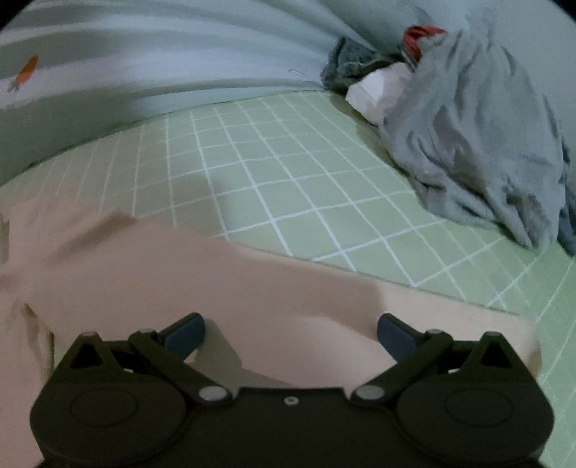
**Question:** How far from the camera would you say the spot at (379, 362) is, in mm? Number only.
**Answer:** 146

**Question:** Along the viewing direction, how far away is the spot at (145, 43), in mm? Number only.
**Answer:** 259

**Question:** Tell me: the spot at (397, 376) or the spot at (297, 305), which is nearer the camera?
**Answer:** spot at (397, 376)

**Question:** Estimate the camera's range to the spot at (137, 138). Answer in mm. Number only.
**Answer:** 296

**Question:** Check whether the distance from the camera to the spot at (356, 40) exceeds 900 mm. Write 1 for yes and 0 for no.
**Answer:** 0

